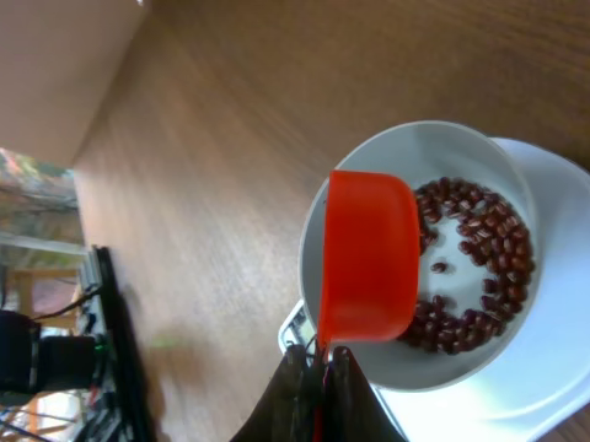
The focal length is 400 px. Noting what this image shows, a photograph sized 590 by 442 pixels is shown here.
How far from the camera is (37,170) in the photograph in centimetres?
251.4

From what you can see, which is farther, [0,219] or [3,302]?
[0,219]

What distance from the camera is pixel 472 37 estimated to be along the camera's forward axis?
268mm

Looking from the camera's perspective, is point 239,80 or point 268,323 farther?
point 239,80

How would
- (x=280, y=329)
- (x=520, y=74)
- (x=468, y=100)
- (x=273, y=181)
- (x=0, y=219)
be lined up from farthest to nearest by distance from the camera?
1. (x=0, y=219)
2. (x=273, y=181)
3. (x=280, y=329)
4. (x=468, y=100)
5. (x=520, y=74)

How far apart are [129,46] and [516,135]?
2.653ft

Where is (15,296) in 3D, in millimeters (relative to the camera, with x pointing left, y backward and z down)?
(1397, -2103, 380)

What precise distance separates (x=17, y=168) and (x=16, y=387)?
2.487 meters

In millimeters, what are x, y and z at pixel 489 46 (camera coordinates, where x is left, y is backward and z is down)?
(-131, -257, -118)

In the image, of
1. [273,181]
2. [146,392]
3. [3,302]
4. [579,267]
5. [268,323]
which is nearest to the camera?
[579,267]

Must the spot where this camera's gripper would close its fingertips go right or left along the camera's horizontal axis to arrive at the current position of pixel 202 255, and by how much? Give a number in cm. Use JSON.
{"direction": "left", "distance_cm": 10.8}

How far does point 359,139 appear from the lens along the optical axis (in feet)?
1.055

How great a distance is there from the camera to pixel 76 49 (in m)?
0.790

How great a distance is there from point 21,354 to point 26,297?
6.676 feet

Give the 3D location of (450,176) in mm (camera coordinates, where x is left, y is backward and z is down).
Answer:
(-83, -206, -24)

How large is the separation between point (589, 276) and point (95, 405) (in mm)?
519

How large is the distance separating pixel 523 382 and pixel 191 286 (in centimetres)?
35.7

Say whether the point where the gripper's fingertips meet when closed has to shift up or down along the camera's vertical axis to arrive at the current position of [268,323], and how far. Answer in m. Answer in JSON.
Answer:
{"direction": "down", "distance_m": 0.054}

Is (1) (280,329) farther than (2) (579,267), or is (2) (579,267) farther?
(1) (280,329)

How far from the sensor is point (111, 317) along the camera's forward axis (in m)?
0.547

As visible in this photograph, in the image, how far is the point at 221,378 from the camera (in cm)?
37.8

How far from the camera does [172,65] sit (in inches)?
25.12

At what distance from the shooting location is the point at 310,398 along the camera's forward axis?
7.6 cm

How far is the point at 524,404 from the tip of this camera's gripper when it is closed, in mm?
126

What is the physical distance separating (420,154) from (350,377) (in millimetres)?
148

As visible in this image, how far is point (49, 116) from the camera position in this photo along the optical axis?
0.844 metres

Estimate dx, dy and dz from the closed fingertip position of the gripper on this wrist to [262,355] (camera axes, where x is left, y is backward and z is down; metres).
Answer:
(0.034, -0.251, 0.081)
